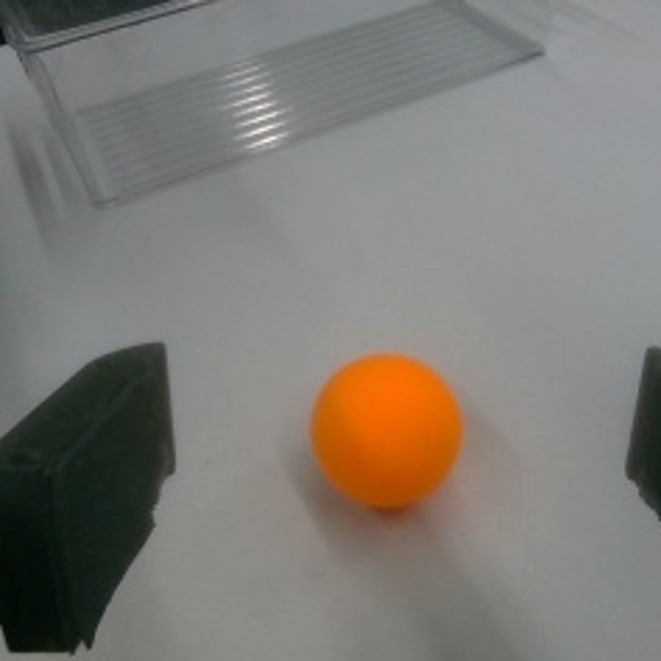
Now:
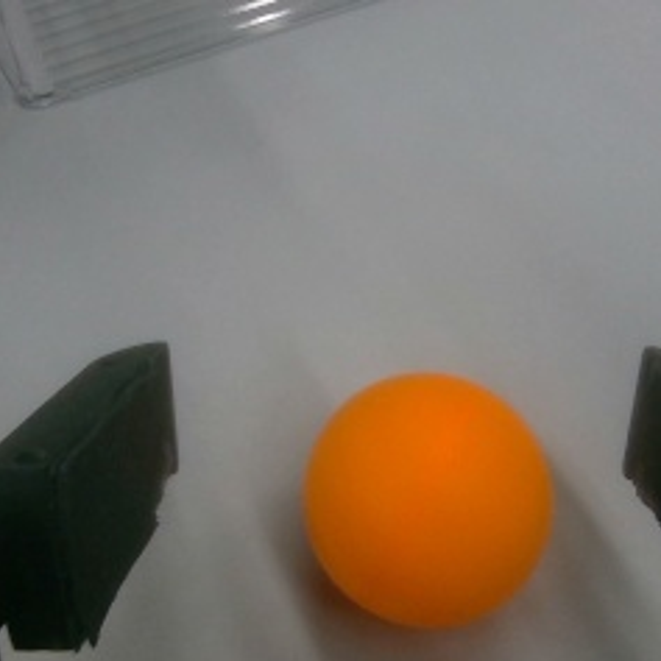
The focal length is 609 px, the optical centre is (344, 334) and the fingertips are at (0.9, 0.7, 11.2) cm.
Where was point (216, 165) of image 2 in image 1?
[239, 243]
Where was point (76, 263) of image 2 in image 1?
[140, 314]
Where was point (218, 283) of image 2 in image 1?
[240, 325]
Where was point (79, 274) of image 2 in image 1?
[142, 322]
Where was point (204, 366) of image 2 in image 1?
[230, 389]
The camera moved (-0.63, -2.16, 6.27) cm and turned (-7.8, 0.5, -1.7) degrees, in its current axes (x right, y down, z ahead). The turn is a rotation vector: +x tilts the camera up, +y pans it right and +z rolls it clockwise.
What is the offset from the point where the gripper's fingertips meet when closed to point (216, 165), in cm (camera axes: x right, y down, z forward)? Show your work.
Match in image 1: (239, 243)
Lens distortion: small
Without the rotation = (239, 243) rotated by (7.8, -0.5, 1.7) degrees = (234, 152)
Shift in x = 234 - 216 = 18 px
Pixels from centre = 234 - 344 = -110 px
Depth = (focal length × move right - pixels from centre × move ahead) / shift = (609 × (-0.63) - (-110) × 6.27) / 18 = (-383.67 - (-689.7)) / 18 = 306.03 / 18 = 17.0 cm
Right of the camera = (x - centre x) × depth / focal length = (216 - 344) × 17.0 / 609 = -3.6 cm
Down from the camera = (y - centre y) × depth / focal length = (165 - 334) × 17.0 / 609 = -4.7 cm
Offset = (right, down, depth) - fingertips = (-3.6, -4.7, 17.0) - (0.9, 0.7, 11.2) = (-4.5, -5.4, 5.8) cm
Between the fingers? no
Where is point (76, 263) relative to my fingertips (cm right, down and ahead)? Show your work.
Match in image 1: (140, 314)
Lens distortion: small
Without the rotation = (140, 314) rotated by (7.8, -0.5, 1.7) degrees = (133, 224)
Shift in x = 133 - 76 = 57 px
Pixels from centre = 133 - 344 = -211 px
Depth = (focal length × move right - pixels from centre × move ahead) / shift = (609 × (-0.63) - (-211) × 6.27) / 57 = (-383.67 - (-1322.97)) / 57 = 939.3 / 57 = 16.5 cm
Right of the camera = (x - centre x) × depth / focal length = (76 - 344) × 16.5 / 609 = -7.3 cm
Down from the camera = (y - centre y) × depth / focal length = (263 - 334) × 16.5 / 609 = -1.9 cm
Offset = (right, down, depth) - fingertips = (-7.3, -1.9, 16.5) - (0.9, 0.7, 11.2) = (-8.2, -2.6, 5.3) cm
Between the fingers? no
